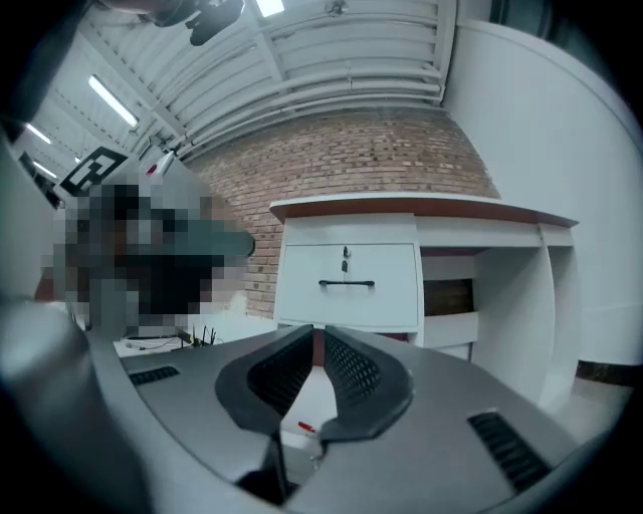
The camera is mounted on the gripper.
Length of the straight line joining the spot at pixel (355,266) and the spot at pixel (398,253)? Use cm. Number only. 9.9
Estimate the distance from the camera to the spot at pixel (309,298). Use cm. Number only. 32.3
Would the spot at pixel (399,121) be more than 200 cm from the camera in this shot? nope
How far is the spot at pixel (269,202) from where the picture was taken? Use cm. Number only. 115.6
